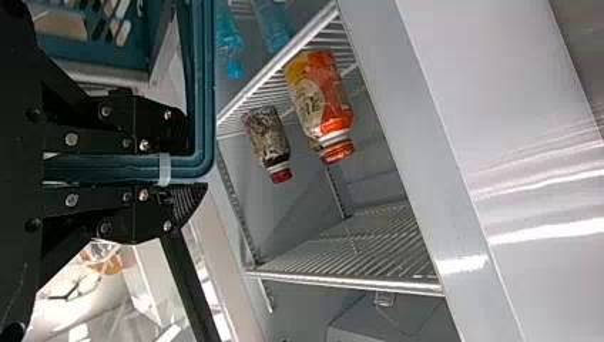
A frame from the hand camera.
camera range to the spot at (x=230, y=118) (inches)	22.5
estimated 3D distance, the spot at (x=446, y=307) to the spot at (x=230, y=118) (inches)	21.8
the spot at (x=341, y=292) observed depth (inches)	30.0
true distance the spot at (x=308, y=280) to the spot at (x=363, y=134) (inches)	16.7
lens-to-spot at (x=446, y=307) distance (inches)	23.6
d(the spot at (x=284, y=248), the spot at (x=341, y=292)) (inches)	7.7
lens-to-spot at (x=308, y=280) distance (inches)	17.4
